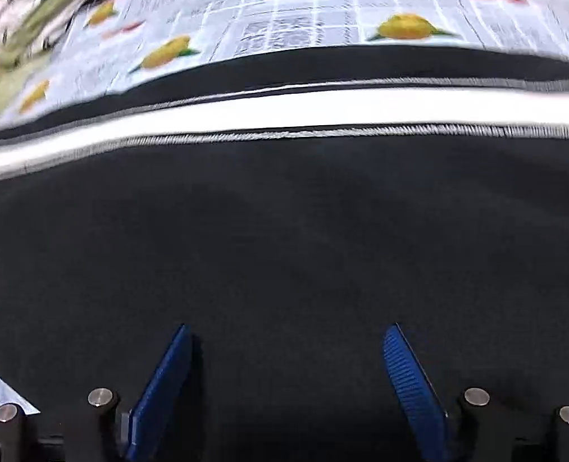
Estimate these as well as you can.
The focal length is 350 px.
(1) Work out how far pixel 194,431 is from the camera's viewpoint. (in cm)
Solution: 11.3cm
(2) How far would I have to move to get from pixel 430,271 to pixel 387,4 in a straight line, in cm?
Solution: 30.4cm
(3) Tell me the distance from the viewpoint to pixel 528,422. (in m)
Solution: 0.058m
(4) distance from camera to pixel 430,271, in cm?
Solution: 13.3cm
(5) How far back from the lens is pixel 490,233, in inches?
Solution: 5.3in
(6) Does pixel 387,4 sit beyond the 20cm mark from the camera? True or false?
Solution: true
